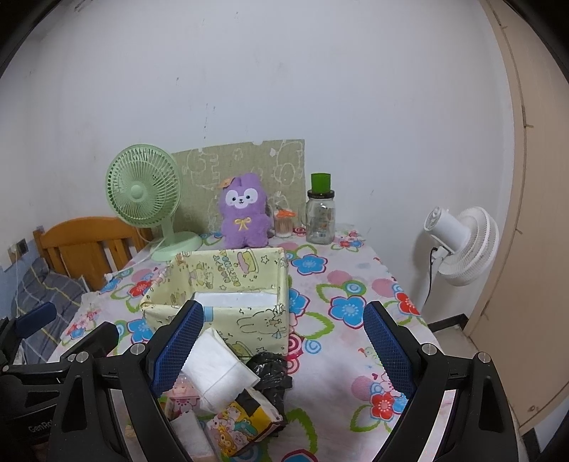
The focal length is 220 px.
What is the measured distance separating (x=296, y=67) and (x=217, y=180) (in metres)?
0.435

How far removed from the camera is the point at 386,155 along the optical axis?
621 millimetres

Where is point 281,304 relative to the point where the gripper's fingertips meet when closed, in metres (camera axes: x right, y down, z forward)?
(-0.003, 0.031, 0.110)

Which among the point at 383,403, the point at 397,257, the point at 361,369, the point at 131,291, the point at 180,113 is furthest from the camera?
the point at 397,257

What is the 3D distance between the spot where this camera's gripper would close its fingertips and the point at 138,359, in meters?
0.089

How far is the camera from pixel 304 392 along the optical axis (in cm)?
22.4

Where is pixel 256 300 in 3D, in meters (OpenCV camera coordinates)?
(-0.048, 0.102, 0.380)

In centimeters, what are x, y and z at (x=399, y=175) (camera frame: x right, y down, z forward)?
(39.7, -23.3, 64.7)

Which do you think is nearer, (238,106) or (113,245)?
(238,106)

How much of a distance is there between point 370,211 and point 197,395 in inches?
27.71

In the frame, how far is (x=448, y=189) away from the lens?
2.172 ft

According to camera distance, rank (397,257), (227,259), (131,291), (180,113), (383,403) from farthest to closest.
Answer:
(397,257), (180,113), (131,291), (227,259), (383,403)

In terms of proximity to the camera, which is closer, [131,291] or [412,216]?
[131,291]

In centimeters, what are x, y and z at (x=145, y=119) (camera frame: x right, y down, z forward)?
(-45.8, -41.4, 53.8)

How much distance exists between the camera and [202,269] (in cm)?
37.8

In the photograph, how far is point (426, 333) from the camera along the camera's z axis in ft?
0.906

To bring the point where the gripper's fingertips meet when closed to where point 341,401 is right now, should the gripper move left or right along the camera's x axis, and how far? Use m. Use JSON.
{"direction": "right", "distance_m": 0.070}

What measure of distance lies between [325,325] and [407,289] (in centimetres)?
72.1

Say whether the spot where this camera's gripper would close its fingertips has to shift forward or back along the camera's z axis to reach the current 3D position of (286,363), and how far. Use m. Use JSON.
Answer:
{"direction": "forward", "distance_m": 0.119}

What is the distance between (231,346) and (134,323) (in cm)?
22.4

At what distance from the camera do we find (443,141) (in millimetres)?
587

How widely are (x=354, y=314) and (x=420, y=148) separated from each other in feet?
2.088

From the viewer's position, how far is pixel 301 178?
654 millimetres

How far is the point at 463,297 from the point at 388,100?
1119 mm

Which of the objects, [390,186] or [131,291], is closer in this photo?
[131,291]

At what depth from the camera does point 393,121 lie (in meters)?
0.570

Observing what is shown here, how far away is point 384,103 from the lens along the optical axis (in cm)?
54.6
